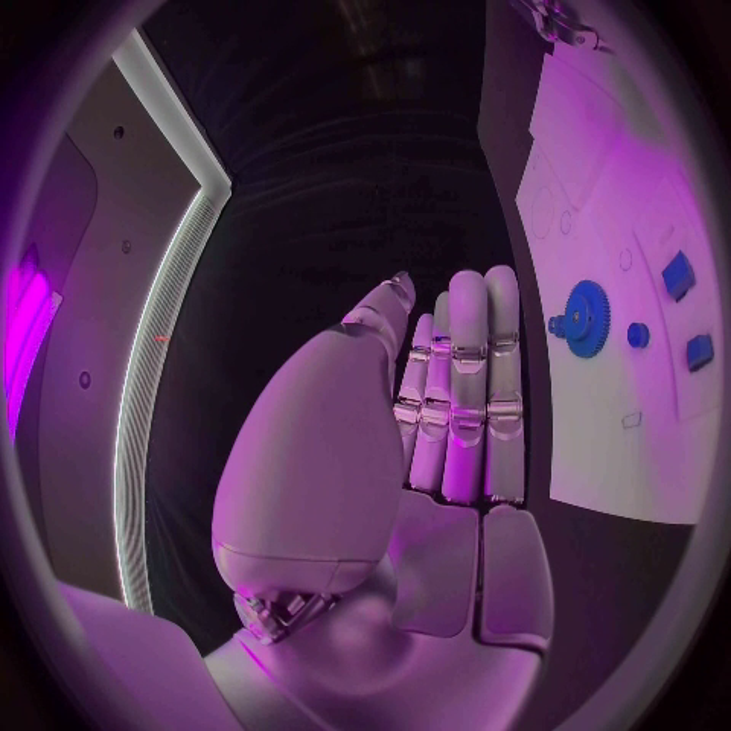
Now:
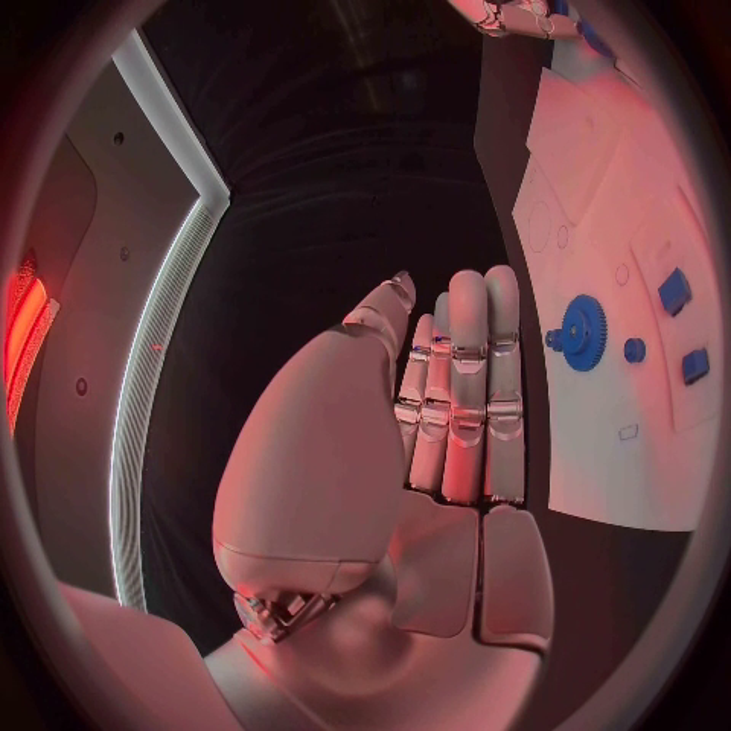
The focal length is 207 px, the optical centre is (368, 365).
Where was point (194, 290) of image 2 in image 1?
[196, 281]
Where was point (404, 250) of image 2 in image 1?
[406, 238]
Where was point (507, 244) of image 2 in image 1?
[511, 231]
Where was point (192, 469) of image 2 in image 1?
[196, 459]
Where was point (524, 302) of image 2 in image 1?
[527, 291]
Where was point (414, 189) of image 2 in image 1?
[417, 177]
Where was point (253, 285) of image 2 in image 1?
[255, 275]
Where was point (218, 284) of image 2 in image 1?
[220, 274]
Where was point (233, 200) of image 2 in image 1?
[235, 190]
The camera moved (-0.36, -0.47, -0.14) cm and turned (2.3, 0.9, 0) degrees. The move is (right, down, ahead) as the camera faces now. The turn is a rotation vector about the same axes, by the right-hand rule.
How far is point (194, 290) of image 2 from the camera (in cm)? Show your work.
Match in image 1: (196, 281)
Lens distortion: too large to triangulate
Depth ≈ 111.0 cm
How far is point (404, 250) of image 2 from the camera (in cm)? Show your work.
Match in image 1: (406, 238)
Lens distortion: too large to triangulate
Depth ≈ 75.9 cm
